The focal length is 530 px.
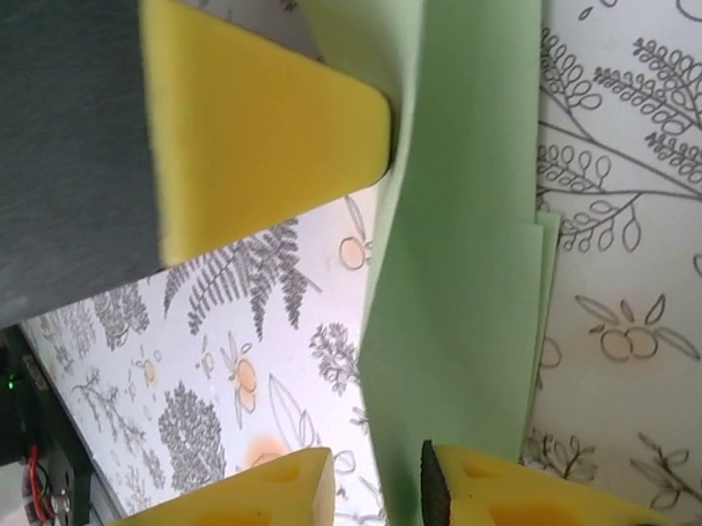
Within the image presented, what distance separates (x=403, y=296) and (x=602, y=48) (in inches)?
2.08

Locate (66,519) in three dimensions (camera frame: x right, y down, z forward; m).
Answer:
(-0.181, 0.164, 0.341)

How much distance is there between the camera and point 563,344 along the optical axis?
3.57 inches

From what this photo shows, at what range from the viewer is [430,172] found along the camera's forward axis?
0.09 m

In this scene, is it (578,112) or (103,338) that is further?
(103,338)

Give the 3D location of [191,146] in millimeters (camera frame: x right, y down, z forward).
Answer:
(-20, -15, 68)

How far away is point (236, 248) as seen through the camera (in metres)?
0.17

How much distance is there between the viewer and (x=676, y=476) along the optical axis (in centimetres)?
7.9

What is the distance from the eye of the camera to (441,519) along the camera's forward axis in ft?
0.24

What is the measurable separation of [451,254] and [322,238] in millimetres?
47

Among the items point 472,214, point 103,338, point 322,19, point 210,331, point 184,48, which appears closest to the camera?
point 184,48

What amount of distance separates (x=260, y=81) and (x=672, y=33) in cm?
5.9

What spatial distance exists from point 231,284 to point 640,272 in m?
0.12

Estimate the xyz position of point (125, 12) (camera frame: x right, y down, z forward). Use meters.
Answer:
(-0.027, -0.030, 0.064)

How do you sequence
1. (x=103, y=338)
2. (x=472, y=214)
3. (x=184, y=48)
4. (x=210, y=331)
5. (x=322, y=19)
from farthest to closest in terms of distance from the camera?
(x=103, y=338) > (x=210, y=331) > (x=322, y=19) > (x=472, y=214) > (x=184, y=48)

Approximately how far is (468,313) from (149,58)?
0.214 ft

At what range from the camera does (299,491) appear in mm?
72

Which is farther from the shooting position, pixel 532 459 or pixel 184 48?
pixel 532 459

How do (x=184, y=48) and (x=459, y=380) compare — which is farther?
(x=459, y=380)

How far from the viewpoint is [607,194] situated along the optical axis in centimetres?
8.2

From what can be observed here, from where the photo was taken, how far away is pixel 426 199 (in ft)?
0.31

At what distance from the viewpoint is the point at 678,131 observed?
0.07 metres

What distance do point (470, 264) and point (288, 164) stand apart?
0.04 meters
